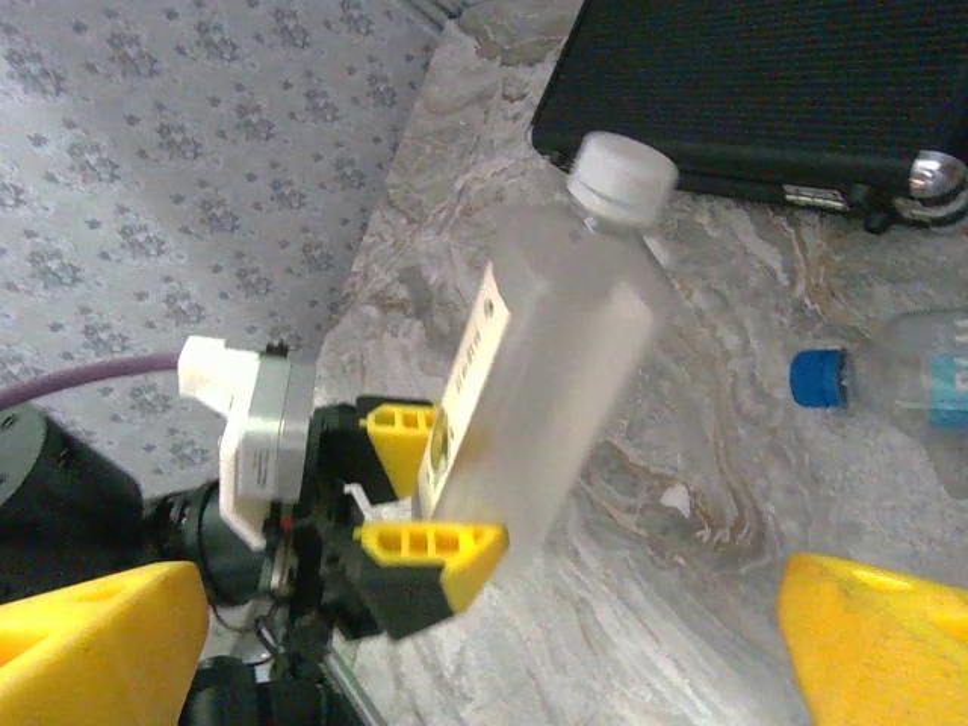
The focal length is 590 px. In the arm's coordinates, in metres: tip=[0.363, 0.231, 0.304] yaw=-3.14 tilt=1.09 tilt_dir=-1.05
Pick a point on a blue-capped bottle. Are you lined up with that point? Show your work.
Blue-capped bottle: at (906, 378)
Where the gripper would land if lowered straight down: (904, 613)
Gap right in the picture ≈ 0.037 m
Gap up in the picture ≈ 0.093 m
Picture right, in the arm's axes = (cos(yaw), sin(yaw)) = (cos(-3.14), sin(-3.14)) = (-1.000, -0.002)
Picture up, in the arm's axes = (-sin(yaw), cos(yaw)) = (0.002, -1.000)
Move = gap right × picture right + gap up × picture up = 0.037 × (-1.000, -0.002) + 0.093 × (0.002, -1.000) = (-0.037, -0.093) m
Goal = tip + move = (0.363, 0.231) + (-0.037, -0.093) = (0.326, 0.138) m
Distance to move = √((-0.037)² + (-0.093)²) = 0.100 m
Lined up (within 0.02 m)? 0.100 ≥ 0.02, so no
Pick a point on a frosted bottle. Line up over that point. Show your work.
Frosted bottle: at (545, 342)
Where the gripper would land if lowered straight down: (904, 613)
Gap right in the picture ≈ -0.039 m
Gap up in the picture ≈ 0.082 m
Picture right, in the arm's axes = (cos(yaw), sin(yaw)) = (cos(-3.14), sin(-3.14)) = (-1.000, -0.002)
Picture up, in the arm's axes = (-sin(yaw), cos(yaw)) = (0.002, -1.000)
Move = gap right × picture right + gap up × picture up = -0.039 × (-1.000, -0.002) + 0.082 × (0.002, -1.000) = (0.039, -0.082) m
Goal = tip + move = (0.363, 0.231) + (0.039, -0.082) = (0.402, 0.149) m
Distance to move = √(0.039² + (-0.082)²) = 0.091 m
Lined up to begin with (within 0.02 m)? 0.091 ≥ 0.02, so no
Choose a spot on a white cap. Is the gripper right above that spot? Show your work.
White cap: at (617, 168)
Where the gripper would land if lowered straight down: (904, 613)
Gap right in the picture ≈ 0.003 m
Gap up in the picture ≈ 0.121 m
Picture right, in the arm's axes = (cos(yaw), sin(yaw)) = (cos(-3.14), sin(-3.14)) = (-1.000, -0.002)
Picture up, in the arm's axes = (-sin(yaw), cos(yaw)) = (0.002, -1.000)
Move = gap right × picture right + gap up × picture up = 0.003 × (-1.000, -0.002) + 0.121 × (0.002, -1.000) = (-0.003, -0.121) m
Goal = tip + move = (0.363, 0.231) + (-0.003, -0.121) = (0.360, 0.110) m
Distance to move = √((-0.003)² + (-0.121)²) = 0.121 m
Lined up (within 0.02 m)? 0.121 ≥ 0.02, so no
